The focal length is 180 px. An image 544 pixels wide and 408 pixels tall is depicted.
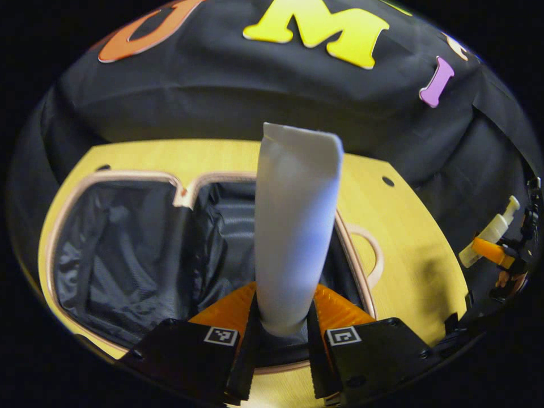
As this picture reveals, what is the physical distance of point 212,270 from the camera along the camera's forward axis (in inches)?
8.30

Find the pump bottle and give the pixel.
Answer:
[488, 233]

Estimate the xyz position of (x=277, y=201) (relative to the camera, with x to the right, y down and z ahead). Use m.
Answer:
(0.002, -0.001, 0.065)

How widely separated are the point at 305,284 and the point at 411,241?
0.432 m

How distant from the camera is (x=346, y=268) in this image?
0.202 metres

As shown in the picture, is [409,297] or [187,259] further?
[409,297]

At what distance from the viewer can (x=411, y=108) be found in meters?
0.386

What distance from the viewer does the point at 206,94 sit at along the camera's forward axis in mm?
323

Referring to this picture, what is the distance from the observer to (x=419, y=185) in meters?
0.690

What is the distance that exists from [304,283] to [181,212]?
0.176 meters

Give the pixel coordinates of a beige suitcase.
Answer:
[111, 177]

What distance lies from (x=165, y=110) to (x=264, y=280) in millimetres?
464

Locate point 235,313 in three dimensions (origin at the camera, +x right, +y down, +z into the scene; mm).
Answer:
(-23, 73, 87)

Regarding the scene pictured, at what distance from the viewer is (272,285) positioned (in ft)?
0.264

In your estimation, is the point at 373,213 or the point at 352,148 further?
the point at 352,148

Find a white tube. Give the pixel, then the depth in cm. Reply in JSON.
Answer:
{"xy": [296, 226], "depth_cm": 6.4}

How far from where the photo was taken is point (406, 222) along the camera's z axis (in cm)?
38.7

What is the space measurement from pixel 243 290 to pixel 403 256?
0.370 m

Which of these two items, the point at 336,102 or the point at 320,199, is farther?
the point at 336,102

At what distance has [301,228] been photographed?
6.4 centimetres
